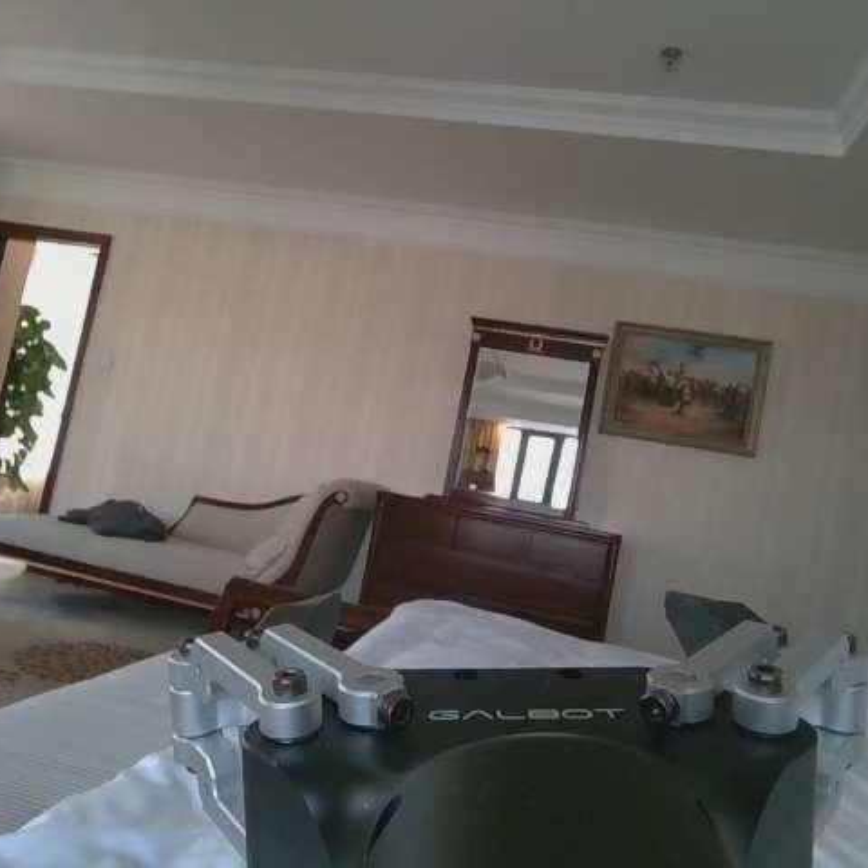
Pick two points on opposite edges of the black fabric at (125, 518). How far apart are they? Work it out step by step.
Real size ≈ 51.4 cm
Endpoints: (68, 512), (163, 523)
Size in the image = √((163 − 68)² + (523 − 512)²) = 96 px
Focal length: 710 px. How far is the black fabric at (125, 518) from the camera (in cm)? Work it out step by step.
Distance from the camera = focal length × real size / size in the image = 710 × 51.4 / 96 = 380.1 cm
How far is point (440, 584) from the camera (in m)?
3.291
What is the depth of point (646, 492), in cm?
362.7
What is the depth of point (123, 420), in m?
4.125
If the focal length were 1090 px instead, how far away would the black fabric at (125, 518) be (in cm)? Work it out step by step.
Distance from the camera = focal length × real size / size in the image = 1090 × 51.4 / 96 = 583.6 cm
